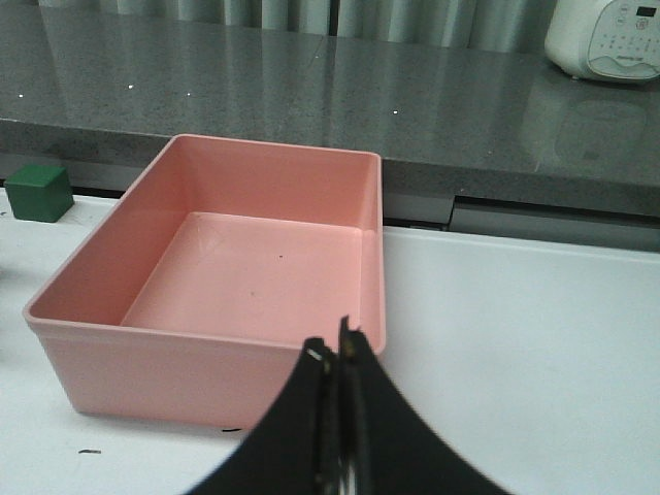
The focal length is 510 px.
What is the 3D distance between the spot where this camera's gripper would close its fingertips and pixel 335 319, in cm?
37.8

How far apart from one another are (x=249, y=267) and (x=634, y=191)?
0.447 m

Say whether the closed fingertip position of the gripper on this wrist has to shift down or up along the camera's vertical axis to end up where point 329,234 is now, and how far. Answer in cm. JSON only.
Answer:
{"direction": "up", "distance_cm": 3.3}

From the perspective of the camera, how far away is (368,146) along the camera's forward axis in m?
0.624

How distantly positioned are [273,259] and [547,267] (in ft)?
1.036

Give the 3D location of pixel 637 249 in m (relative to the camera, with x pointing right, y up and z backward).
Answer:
(0.390, -0.017, -0.642)

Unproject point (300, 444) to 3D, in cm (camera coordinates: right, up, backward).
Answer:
(-0.4, -3.0, -7.3)

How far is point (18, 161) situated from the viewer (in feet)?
2.096

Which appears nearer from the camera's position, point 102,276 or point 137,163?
point 102,276

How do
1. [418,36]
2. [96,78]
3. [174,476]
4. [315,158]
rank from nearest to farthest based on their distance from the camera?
1. [174,476]
2. [315,158]
3. [96,78]
4. [418,36]

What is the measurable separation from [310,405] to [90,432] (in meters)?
0.361

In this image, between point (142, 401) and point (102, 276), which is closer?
point (142, 401)

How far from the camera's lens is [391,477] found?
0.064 meters

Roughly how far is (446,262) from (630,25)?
1.980 feet

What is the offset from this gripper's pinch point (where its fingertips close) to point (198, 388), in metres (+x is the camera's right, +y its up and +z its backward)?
(-0.093, -0.075, -0.242)

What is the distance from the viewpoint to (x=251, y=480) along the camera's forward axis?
0.065 metres

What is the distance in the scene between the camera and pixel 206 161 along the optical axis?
0.594m

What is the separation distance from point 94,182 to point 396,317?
1.376 ft

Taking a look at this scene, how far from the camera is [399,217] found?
2.143ft

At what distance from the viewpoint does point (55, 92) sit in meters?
0.691

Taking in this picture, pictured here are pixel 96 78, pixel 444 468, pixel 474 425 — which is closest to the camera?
pixel 444 468

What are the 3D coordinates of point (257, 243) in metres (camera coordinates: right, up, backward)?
(-0.080, -0.010, -0.585)

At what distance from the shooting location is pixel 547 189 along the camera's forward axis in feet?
1.961

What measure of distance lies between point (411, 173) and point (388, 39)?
0.630m

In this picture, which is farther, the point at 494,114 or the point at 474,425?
the point at 494,114

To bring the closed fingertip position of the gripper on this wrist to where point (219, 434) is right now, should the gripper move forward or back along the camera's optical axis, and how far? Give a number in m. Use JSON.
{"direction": "forward", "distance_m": 0.267}

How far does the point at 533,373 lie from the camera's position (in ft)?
1.495
